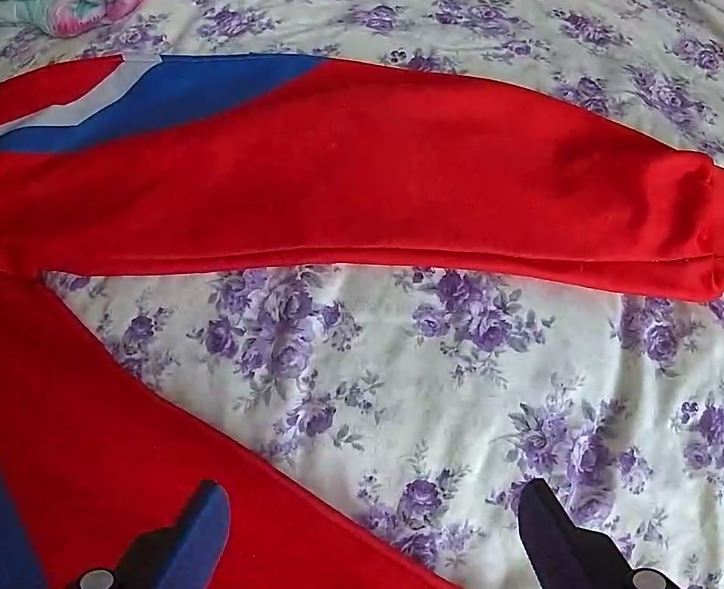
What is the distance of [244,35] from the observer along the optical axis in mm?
315

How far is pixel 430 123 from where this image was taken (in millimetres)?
246

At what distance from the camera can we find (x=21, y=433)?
7.41 inches

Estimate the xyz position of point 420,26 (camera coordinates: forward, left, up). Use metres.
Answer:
(0.316, -0.041, 0.203)

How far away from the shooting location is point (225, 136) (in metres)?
0.255

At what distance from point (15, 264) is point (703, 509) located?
16.34 inches

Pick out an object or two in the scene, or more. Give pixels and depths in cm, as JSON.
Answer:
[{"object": "bedsheet", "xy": [450, 393], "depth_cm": 20.2}]

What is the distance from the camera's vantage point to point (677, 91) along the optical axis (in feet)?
0.943

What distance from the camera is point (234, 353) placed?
21.8cm

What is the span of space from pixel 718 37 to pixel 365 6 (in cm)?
31.9

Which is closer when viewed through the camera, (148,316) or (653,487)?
(653,487)

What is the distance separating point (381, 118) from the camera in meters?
0.248

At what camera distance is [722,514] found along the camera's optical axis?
0.173 m

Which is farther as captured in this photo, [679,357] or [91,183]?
[91,183]

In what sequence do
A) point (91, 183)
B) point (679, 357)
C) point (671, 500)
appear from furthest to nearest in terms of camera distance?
point (91, 183) > point (679, 357) > point (671, 500)

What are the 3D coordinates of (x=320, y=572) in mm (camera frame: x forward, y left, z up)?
(167, 18, -111)

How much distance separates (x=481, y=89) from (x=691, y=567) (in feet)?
0.936

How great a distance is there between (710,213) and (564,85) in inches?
5.23
